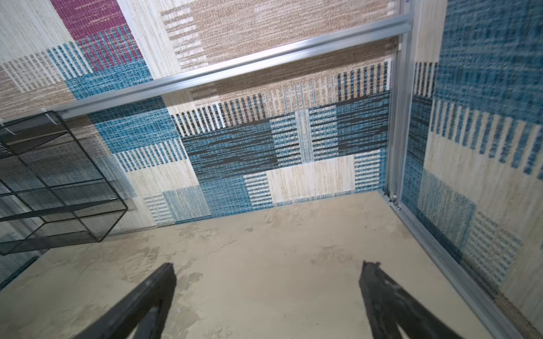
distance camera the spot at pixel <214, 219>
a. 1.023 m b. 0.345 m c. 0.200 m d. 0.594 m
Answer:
d
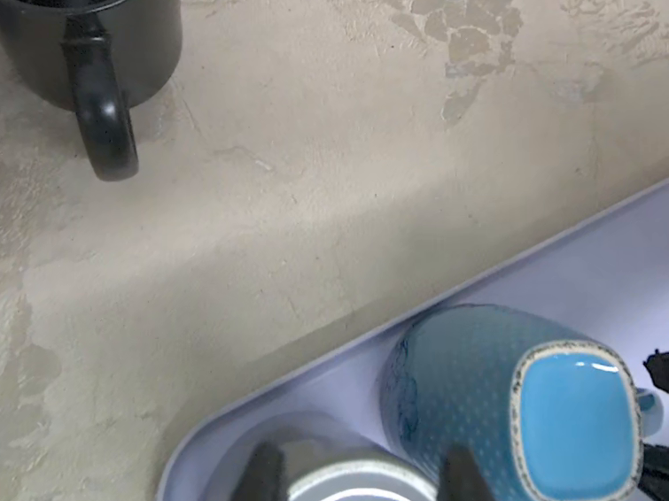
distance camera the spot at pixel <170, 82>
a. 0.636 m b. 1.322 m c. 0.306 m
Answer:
c
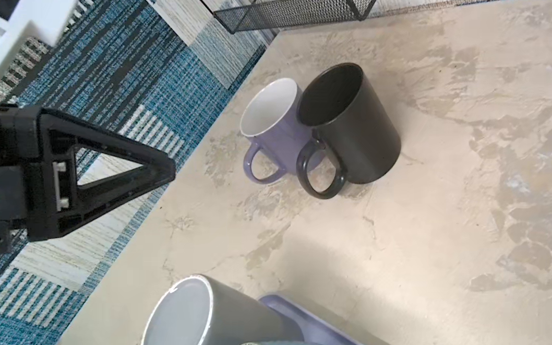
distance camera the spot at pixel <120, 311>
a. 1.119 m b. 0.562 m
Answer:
b
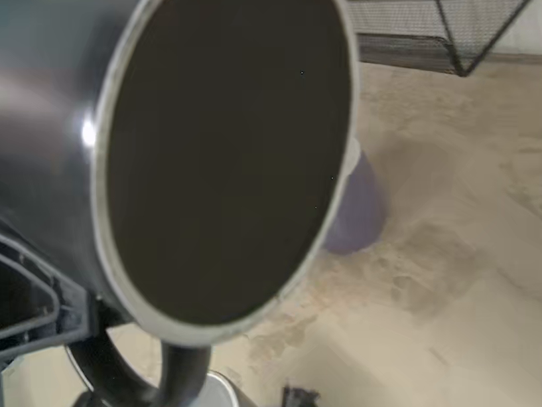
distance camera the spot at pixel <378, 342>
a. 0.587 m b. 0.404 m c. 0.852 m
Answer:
b
